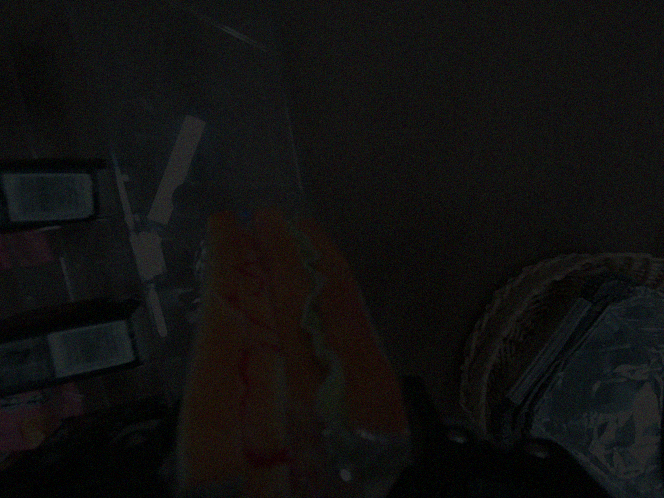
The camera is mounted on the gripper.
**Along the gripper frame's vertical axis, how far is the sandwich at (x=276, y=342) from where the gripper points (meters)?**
up 0.036 metres

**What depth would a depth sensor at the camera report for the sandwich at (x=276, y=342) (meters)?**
about 0.103 metres

